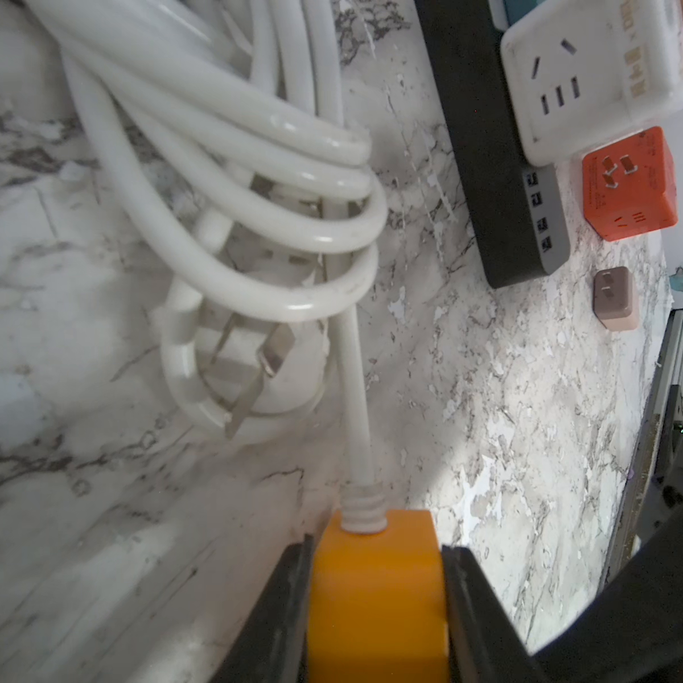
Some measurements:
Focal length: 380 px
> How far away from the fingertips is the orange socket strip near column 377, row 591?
about 2.0 centimetres
